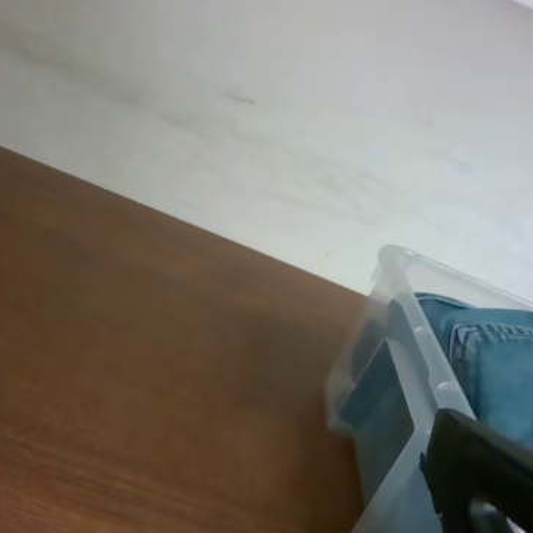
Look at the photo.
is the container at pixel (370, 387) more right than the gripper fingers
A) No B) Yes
B
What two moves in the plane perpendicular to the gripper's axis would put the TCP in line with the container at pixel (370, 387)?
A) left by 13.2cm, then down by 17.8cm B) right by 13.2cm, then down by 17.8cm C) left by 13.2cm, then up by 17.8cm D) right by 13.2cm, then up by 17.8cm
B
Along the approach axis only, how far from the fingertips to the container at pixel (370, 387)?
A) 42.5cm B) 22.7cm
B
